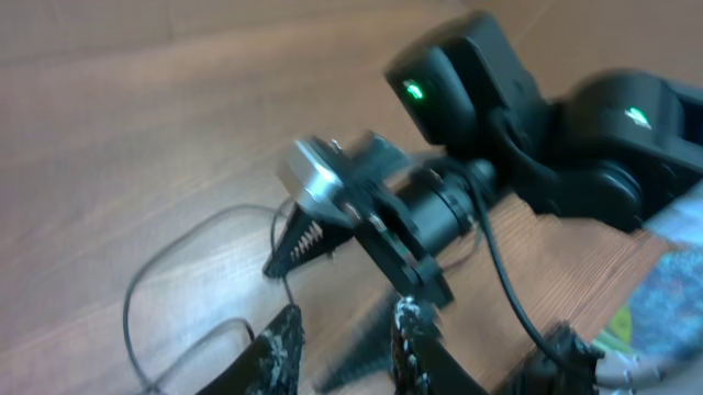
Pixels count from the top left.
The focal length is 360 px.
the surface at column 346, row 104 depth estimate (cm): 66.6
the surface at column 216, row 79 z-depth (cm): 59.9
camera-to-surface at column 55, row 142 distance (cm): 47.4
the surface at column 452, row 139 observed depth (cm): 22.4
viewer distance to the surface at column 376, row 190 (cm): 18.8
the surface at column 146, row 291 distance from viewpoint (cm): 43.2
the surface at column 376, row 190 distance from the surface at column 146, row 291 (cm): 37.8
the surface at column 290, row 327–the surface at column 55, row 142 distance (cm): 56.1
